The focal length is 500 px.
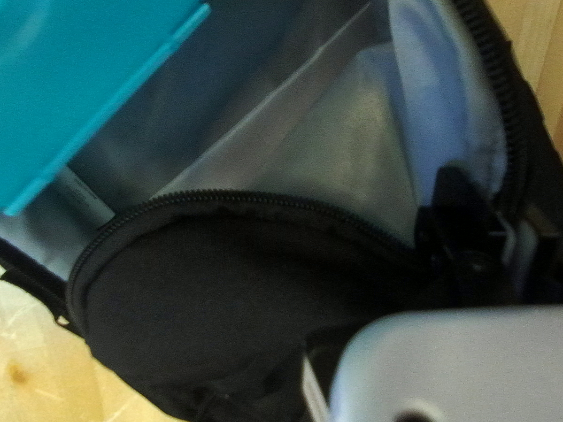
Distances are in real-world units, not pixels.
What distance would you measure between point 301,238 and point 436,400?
9.2 centimetres

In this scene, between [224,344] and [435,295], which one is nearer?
[435,295]

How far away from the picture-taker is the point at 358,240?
155mm

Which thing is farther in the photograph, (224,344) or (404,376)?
(224,344)

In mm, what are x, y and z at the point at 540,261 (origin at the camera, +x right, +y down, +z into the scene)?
(62, 12, 120)

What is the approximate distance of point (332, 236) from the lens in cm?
15.6

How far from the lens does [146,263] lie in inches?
6.55

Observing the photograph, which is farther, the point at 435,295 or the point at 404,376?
the point at 435,295

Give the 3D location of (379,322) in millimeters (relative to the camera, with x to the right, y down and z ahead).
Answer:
(16, 18, 82)

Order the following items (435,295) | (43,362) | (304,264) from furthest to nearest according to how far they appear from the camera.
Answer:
1. (43,362)
2. (304,264)
3. (435,295)

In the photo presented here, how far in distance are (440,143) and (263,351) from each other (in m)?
0.084

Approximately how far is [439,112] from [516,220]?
0.139 feet

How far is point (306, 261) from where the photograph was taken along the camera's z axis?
15.4 centimetres

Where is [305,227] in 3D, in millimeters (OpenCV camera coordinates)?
(8, 5, 158)

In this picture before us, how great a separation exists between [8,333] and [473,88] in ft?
1.100

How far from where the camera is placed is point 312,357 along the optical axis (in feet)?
0.327

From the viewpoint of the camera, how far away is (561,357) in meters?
0.073

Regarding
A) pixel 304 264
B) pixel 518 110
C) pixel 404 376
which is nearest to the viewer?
pixel 404 376

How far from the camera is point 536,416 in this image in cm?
6.5

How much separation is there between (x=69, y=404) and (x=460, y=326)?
38.5 cm

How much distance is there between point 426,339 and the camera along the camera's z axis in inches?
2.99

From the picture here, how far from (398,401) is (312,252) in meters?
0.088

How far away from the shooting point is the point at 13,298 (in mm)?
327
